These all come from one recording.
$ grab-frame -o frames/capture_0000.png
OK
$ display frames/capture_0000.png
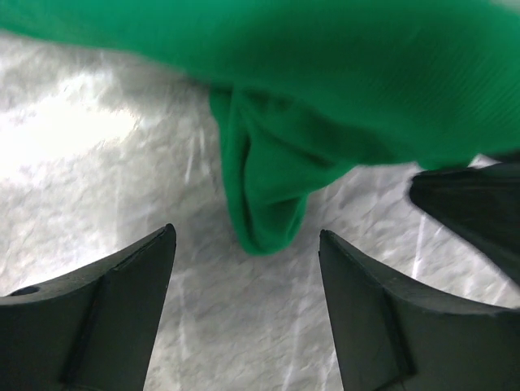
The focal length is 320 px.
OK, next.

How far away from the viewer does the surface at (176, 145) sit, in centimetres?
about 16.6 cm
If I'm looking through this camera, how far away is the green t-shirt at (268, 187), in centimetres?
about 14.8 cm
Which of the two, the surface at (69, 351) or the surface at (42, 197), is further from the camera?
the surface at (42, 197)
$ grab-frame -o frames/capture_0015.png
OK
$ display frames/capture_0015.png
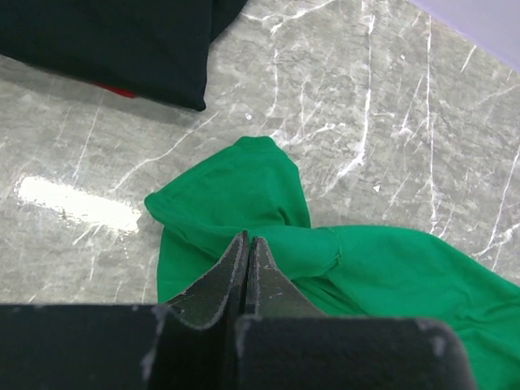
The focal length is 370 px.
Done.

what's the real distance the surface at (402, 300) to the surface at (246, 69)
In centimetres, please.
about 30.7 cm
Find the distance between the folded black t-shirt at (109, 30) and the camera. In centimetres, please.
about 30.0 cm
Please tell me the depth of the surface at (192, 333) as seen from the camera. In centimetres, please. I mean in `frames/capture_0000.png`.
about 18.3 cm
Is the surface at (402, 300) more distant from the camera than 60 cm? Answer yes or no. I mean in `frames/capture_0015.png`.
no
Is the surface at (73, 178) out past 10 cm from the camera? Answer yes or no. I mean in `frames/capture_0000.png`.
yes
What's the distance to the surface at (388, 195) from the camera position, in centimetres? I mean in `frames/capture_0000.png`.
about 20.4 cm
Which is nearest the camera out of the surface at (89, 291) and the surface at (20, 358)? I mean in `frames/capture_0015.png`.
the surface at (20, 358)
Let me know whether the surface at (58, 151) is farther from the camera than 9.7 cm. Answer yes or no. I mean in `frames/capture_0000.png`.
yes
